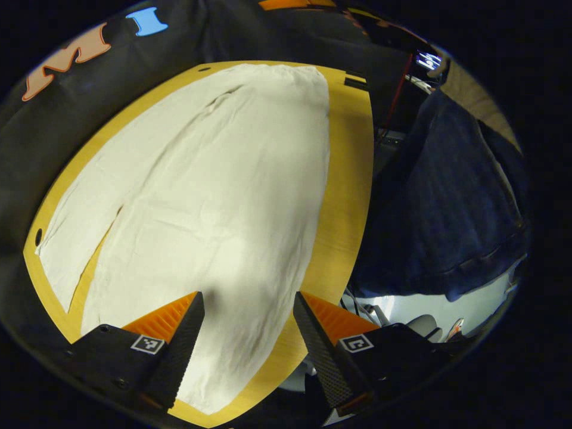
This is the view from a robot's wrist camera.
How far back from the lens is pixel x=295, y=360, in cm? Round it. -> Approx. 14cm
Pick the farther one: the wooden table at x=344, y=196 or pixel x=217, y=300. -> The wooden table at x=344, y=196
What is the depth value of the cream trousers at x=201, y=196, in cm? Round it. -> Approx. 19cm
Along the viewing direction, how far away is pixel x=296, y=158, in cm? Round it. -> Approx. 23cm
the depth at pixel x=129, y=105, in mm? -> Approx. 313mm
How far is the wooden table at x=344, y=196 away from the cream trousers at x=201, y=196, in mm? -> Approx. 162mm
